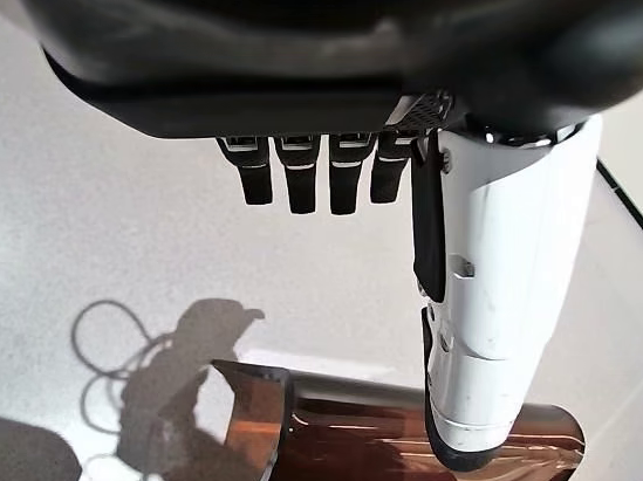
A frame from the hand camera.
Input: What's the distance between point [613, 359] and point [553, 407], in cm?
Output: 80.9
Input: For this image, determine the depth of point [549, 439]. (Unit: cm)
Output: 30.3
Input: Could you work out the distance between point [371, 247] and point [395, 235], in cm?
Output: 6.6
Input: In this picture, how far from the camera is point [395, 235], in cm?
Output: 76.8
Input: In terms of depth, which comes first from the camera: point [56, 126] or point [553, 407]?
Output: point [553, 407]
Input: What depth does the camera see point [371, 247] at, in cm?
Output: 73.4
